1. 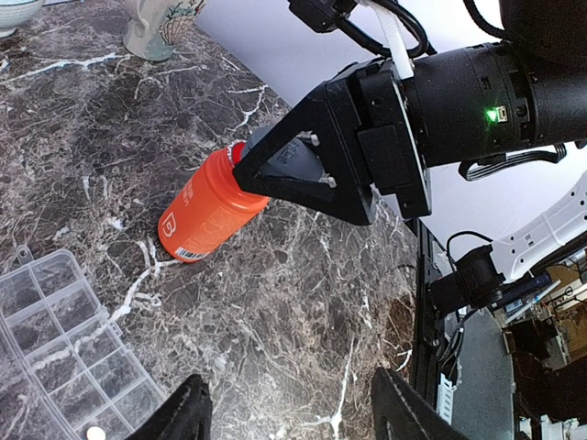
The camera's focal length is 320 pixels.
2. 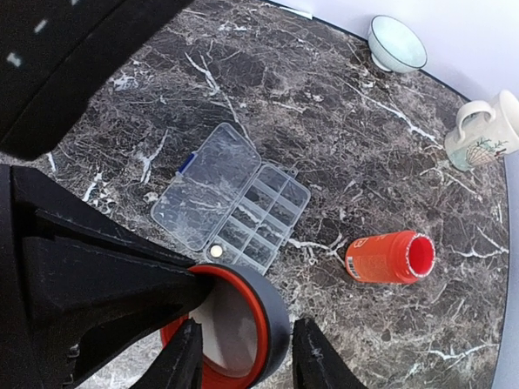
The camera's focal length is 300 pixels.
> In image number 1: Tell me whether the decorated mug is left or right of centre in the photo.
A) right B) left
B
